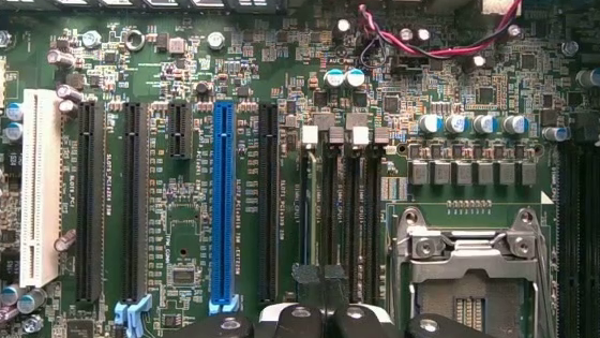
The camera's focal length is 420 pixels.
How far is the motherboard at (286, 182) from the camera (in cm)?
20.1
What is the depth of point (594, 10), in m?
0.207
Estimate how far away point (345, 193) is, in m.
0.200
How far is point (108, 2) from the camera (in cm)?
19.2
